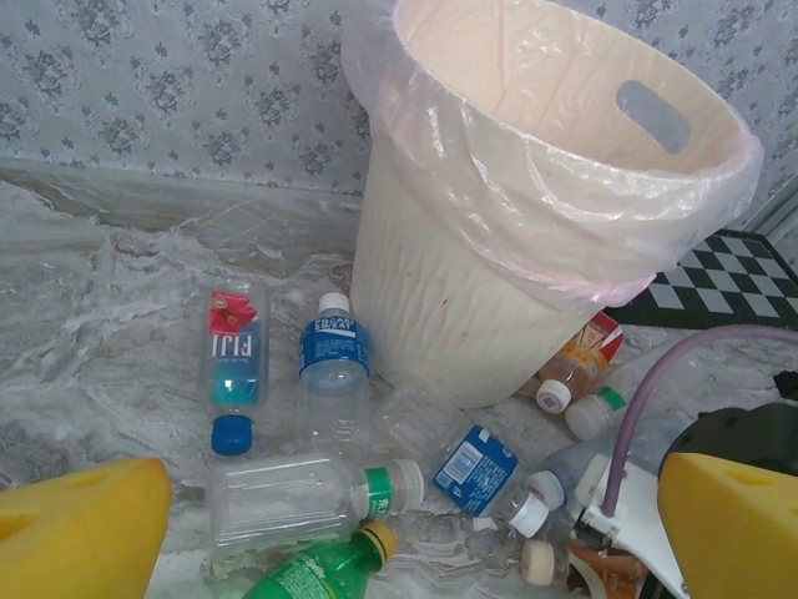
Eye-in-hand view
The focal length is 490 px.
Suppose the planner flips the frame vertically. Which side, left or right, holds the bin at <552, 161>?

right

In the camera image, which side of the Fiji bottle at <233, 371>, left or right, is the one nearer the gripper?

right

